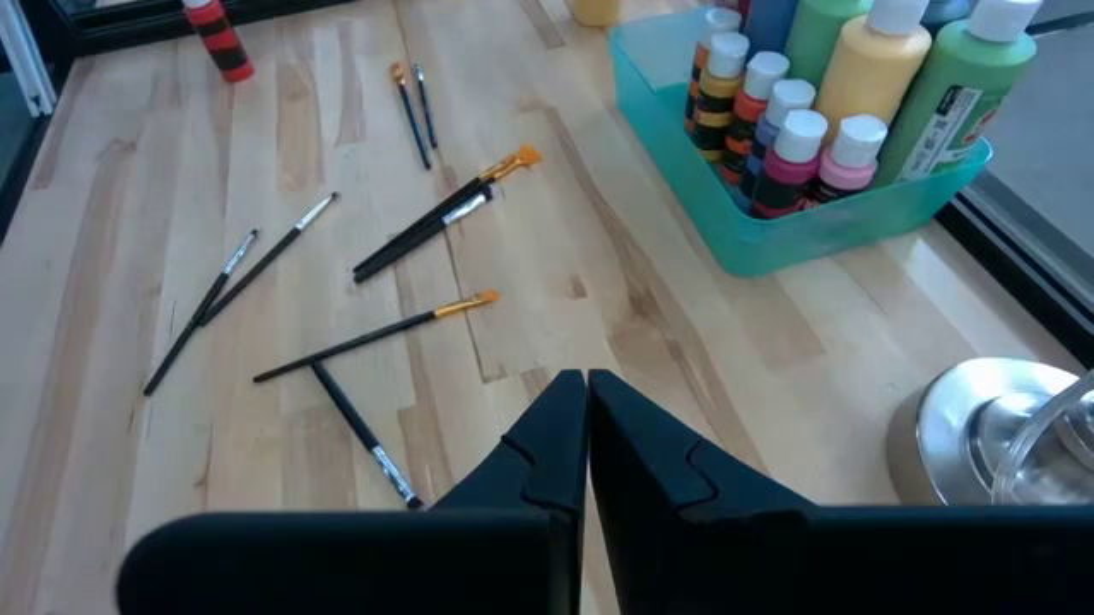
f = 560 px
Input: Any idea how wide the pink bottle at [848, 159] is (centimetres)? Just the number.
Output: 3.2
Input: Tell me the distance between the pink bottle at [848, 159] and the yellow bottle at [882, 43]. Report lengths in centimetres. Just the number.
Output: 6.6
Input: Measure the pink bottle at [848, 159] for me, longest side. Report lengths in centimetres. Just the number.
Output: 5.2
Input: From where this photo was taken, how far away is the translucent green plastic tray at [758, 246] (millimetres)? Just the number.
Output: 362
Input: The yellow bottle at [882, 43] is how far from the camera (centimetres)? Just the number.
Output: 31.6
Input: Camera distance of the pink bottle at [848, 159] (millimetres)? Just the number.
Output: 333
